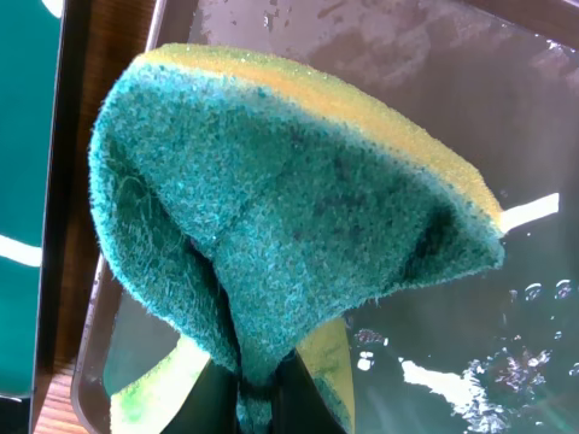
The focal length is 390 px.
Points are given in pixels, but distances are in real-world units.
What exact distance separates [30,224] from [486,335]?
0.840ft

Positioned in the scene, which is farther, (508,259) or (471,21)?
(508,259)

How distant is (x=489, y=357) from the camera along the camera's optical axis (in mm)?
242

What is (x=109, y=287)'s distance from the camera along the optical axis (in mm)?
191

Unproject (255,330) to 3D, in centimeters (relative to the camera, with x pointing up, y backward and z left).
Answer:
(-2.1, -7.3, 0.7)

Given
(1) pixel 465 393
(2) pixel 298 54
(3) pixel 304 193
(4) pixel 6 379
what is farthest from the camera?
(1) pixel 465 393

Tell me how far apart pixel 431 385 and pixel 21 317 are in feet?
0.792

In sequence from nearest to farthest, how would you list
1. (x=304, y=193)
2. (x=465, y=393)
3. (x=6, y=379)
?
(x=304, y=193)
(x=6, y=379)
(x=465, y=393)

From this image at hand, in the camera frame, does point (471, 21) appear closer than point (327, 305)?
No

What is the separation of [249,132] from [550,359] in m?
0.269

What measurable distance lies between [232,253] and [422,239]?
0.033m

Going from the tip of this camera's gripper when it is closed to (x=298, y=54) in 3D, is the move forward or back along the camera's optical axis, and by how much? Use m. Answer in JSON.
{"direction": "forward", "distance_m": 0.074}

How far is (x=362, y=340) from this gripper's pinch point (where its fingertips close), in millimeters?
148

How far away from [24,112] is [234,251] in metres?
0.152

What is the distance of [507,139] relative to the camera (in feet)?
0.633

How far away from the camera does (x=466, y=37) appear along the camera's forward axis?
17.4 cm

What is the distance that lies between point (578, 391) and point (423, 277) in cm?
26.5

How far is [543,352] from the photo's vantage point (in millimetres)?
245

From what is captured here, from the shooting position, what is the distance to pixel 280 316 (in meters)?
0.071

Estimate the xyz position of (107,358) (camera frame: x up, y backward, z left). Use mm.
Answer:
(-82, -216, 105)

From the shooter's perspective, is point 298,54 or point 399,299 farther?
point 399,299

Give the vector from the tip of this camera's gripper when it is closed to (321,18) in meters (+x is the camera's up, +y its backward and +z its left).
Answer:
(0.117, -0.070, -0.022)

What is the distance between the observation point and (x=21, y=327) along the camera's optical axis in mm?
201

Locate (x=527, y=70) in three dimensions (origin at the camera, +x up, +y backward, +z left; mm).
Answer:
(65, -182, -105)

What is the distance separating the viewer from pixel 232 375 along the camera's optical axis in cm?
7.5

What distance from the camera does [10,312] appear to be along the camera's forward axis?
19.7cm

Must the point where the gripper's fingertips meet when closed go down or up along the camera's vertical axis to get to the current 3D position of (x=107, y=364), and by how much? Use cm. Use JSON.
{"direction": "down", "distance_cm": 5.2}
